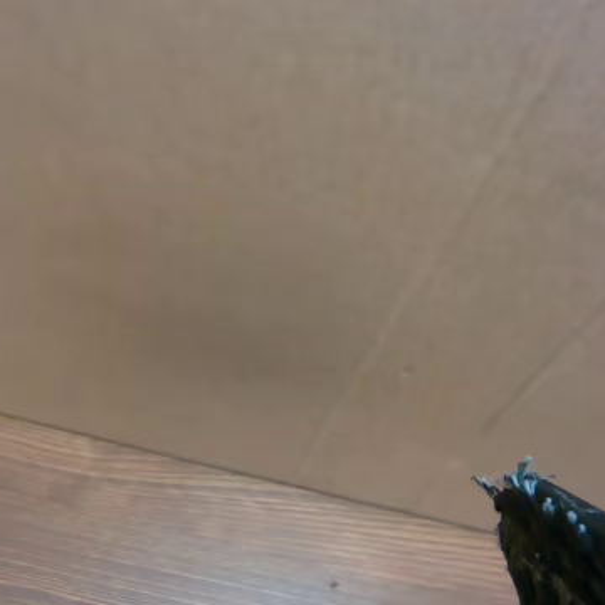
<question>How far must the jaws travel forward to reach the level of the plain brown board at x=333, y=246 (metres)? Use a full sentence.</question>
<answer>The gripper's remaining advance to be level with the plain brown board at x=333, y=246 is 0.304m.</answer>
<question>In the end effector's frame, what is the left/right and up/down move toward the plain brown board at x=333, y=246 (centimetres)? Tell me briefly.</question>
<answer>Move the gripper 6.5cm right and 6.5cm down.</answer>
